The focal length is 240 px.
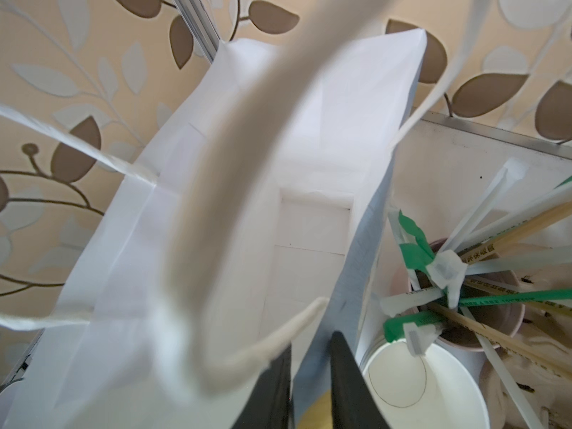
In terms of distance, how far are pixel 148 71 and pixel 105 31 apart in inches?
3.08

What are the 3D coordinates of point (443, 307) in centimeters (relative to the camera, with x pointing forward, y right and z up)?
(21.6, 14.9, -8.1)

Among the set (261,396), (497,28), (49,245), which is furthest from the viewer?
(49,245)

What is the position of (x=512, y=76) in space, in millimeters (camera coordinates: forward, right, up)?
(307, 315, 179)

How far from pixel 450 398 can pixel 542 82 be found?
15.35 inches

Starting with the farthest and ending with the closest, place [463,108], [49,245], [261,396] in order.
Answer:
[49,245]
[463,108]
[261,396]

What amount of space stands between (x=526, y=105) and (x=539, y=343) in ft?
1.03

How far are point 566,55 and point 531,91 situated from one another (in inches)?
2.06

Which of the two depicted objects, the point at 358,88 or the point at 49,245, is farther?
the point at 49,245

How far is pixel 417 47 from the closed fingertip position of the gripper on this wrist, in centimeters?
17.4

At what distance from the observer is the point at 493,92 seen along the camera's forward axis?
33.6cm

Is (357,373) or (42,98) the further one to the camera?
(42,98)

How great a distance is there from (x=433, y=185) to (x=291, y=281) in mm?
258

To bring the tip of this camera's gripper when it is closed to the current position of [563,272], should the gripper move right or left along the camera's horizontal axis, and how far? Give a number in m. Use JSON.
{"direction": "right", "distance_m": 0.295}

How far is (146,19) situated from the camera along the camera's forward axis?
42.9 centimetres

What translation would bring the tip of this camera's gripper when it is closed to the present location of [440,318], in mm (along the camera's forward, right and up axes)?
(118, 135, -41)

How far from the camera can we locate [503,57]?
295 millimetres

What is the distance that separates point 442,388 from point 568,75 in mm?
391

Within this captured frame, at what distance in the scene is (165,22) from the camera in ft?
1.50

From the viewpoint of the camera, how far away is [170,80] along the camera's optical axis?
50.5 centimetres

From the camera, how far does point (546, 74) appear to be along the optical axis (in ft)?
0.94

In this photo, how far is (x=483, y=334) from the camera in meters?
0.18

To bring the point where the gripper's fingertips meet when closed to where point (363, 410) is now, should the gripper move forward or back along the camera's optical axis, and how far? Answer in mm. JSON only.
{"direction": "back", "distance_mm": 35}

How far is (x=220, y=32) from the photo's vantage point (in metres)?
0.51

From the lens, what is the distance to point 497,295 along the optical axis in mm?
189

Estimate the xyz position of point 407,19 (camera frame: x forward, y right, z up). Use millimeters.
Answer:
(314, 167, 249)

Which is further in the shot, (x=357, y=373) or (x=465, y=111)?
(x=465, y=111)
